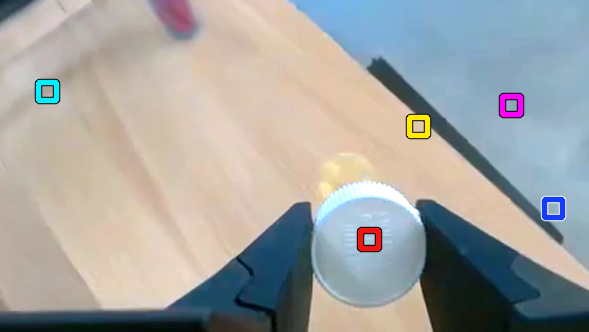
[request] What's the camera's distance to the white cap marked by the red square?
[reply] about 93 millimeters
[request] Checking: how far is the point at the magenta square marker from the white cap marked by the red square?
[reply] about 1342 millimeters
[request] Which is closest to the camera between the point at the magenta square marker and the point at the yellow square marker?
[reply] the point at the yellow square marker
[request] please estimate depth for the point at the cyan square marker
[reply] about 278 millimeters
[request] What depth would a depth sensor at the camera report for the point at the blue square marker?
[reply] about 1147 millimeters
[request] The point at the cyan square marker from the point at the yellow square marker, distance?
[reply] about 230 millimeters
